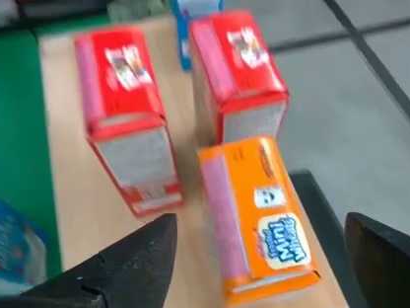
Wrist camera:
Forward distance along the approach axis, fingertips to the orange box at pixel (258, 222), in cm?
2.5 cm more.
